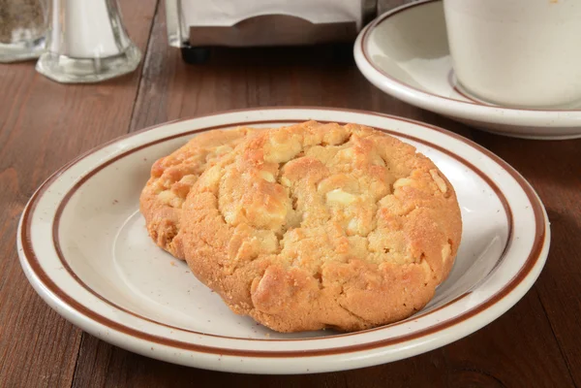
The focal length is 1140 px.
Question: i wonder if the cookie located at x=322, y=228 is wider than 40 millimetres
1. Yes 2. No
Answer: 1. Yes

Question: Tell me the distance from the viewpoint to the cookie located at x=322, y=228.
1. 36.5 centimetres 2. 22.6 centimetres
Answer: 1. 36.5 centimetres

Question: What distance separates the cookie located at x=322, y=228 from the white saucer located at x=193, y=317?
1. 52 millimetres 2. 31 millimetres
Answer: 1. 52 millimetres

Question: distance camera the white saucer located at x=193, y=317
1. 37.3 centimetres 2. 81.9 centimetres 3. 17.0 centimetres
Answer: 1. 37.3 centimetres

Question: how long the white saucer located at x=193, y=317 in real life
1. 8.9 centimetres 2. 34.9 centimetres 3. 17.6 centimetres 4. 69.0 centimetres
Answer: 3. 17.6 centimetres

